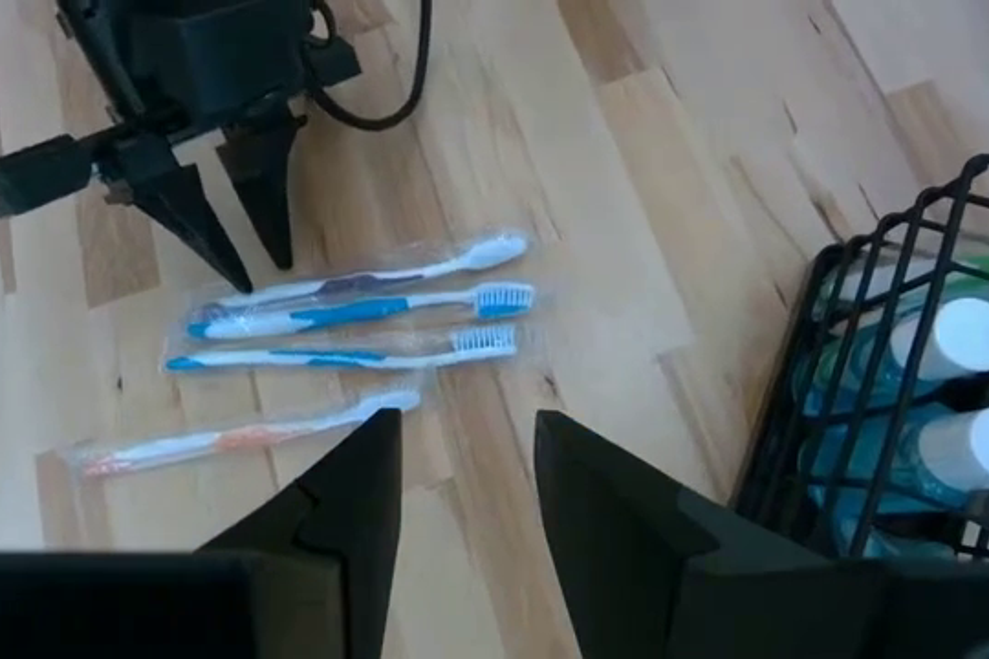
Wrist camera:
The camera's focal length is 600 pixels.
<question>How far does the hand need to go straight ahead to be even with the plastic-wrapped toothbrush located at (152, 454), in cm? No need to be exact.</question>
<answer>18 centimeters along the approach axis.</answer>
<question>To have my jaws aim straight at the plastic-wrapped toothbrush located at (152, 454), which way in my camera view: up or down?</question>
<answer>The gripper should go down.</answer>
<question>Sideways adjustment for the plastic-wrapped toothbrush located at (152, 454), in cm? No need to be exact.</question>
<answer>That's 15 centimeters left.</answer>
